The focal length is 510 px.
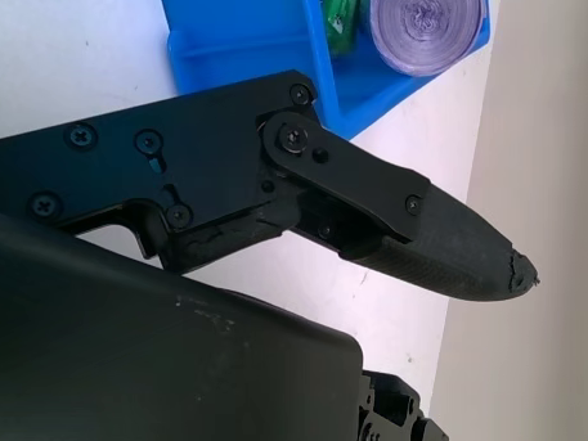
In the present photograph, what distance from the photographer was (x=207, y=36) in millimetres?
194

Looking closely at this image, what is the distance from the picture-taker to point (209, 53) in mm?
195

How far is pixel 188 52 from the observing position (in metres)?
0.20

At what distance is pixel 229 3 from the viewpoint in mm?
182

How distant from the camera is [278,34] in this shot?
176 millimetres
